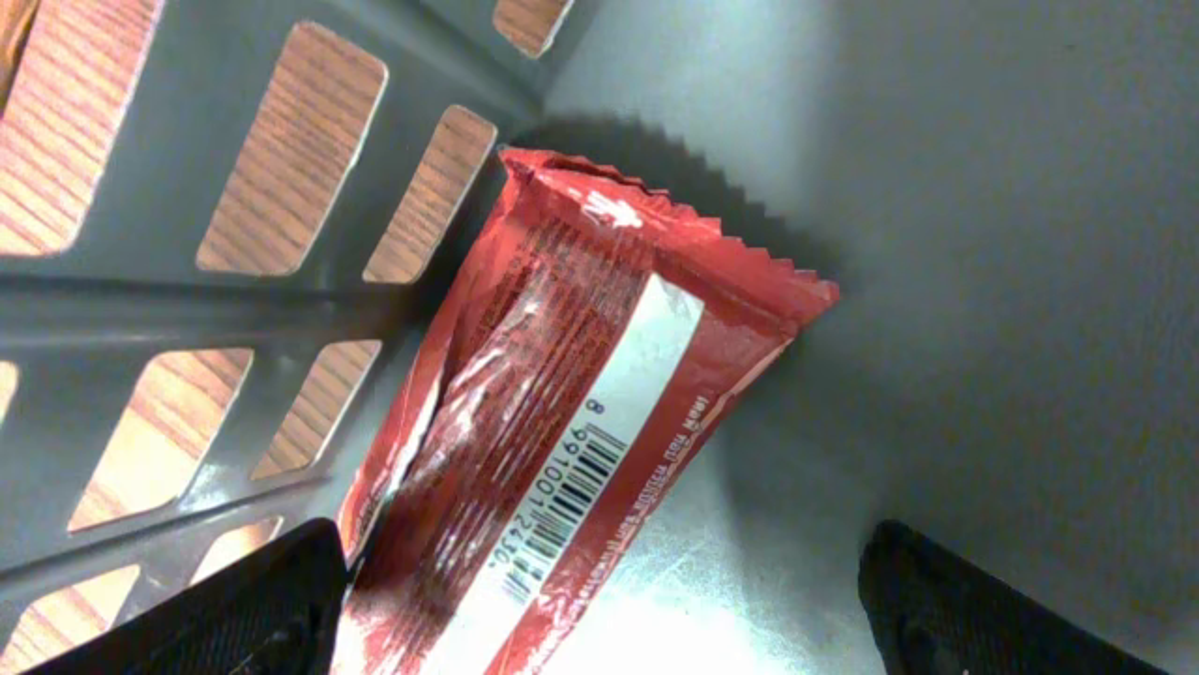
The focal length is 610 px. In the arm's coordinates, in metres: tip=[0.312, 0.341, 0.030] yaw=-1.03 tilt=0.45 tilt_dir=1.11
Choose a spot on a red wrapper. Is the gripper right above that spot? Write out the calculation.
Red wrapper: pixel (619, 317)
Spot straight below the gripper: (599, 553)
Gap right in the image: about 0.003 m
Gap up in the image: about 0.037 m
Image right, in the arm's axes = (cos(yaw), sin(yaw)) = (cos(-1.03), sin(-1.03)) = (0.515, -0.857)
Image up, in the arm's axes = (-sin(yaw), cos(yaw)) = (0.857, 0.515)
Move = gap right * image right + gap up * image up = 0.003 * (0.515, -0.857) + 0.037 * (0.857, 0.515) = (0.033, 0.016) m
New position = tip + move = (0.312, 0.341) + (0.033, 0.016) = (0.345, 0.357) m
Length of the move = sqrt(0.033^2 + 0.016^2) = 0.037 m
Lined up (within 0.02 m)? 0.037 >= 0.02, so no
